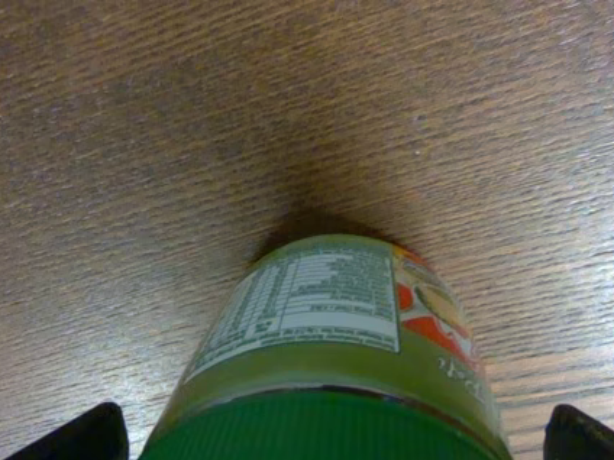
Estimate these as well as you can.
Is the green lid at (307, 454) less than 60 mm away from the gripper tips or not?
Yes

